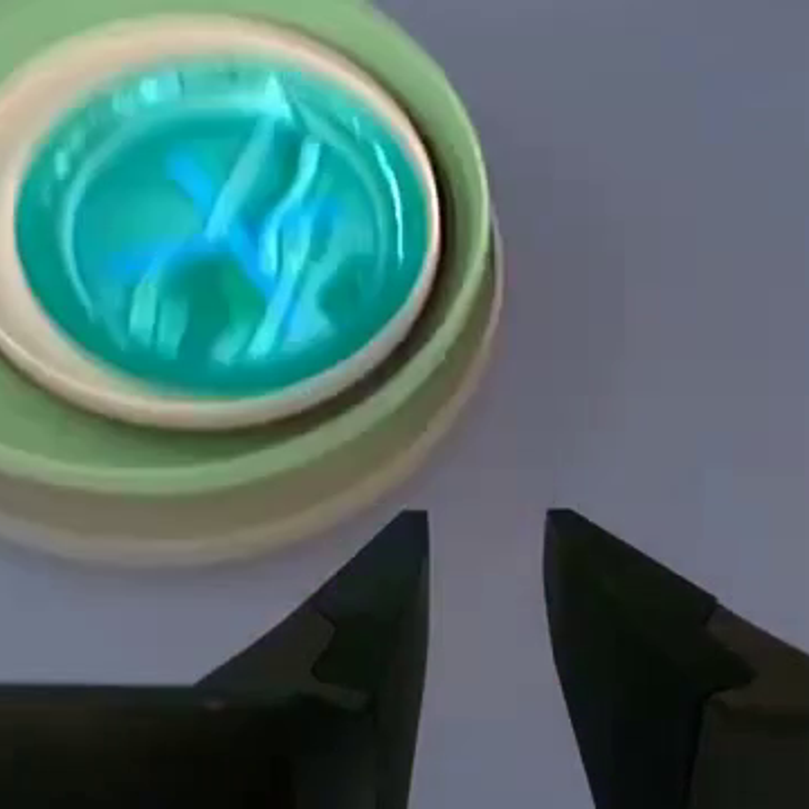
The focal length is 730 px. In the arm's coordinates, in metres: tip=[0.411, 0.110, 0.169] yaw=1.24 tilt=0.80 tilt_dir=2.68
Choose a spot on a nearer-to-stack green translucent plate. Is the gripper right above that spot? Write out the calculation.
Nearer-to-stack green translucent plate: at (135, 457)
Where the gripper would land: (384, 665)
Gap right in the picture ≈ -0.090 m
Gap up in the picture ≈ 0.062 m
Picture right, in the arm's axes = (cos(yaw), sin(yaw)) = (cos(1.24), sin(1.24)) = (0.325, 0.946)
Picture up, in the arm's axes = (-sin(yaw), cos(yaw)) = (-0.946, 0.325)
Move = gap right × picture right + gap up × picture up = -0.090 × (0.325, 0.946) + 0.062 × (-0.946, 0.325) = (-0.088, -0.065) m
New position = tip + move = (0.411, 0.110) + (-0.088, -0.065) = (0.323, 0.045) m
Length of the move = √((-0.088)² + (-0.065)²) = 0.109 m
Lined up (within 0.02 m)? 0.109 ≥ 0.02, so no
